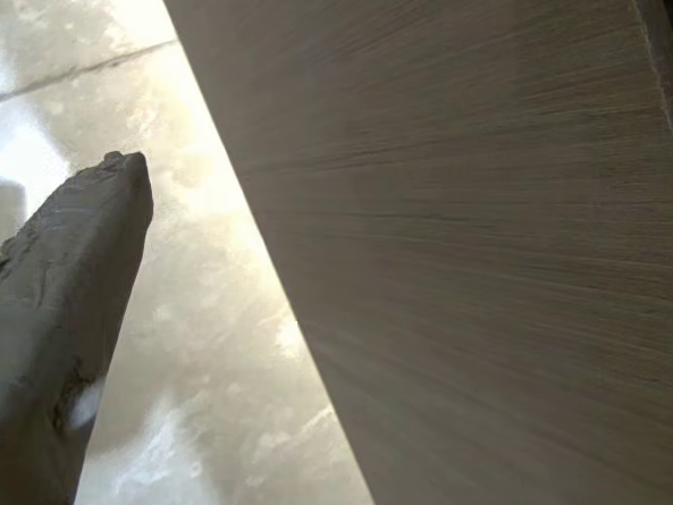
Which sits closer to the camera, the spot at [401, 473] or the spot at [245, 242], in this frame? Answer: the spot at [401, 473]
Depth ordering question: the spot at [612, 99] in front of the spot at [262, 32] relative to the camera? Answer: yes
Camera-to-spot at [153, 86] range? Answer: 51.0cm
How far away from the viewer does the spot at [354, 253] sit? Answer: 24.5cm
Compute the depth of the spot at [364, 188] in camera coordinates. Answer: 21.8cm
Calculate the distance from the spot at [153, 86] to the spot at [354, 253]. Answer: 31.7cm
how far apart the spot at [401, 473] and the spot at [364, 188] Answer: 13.5cm
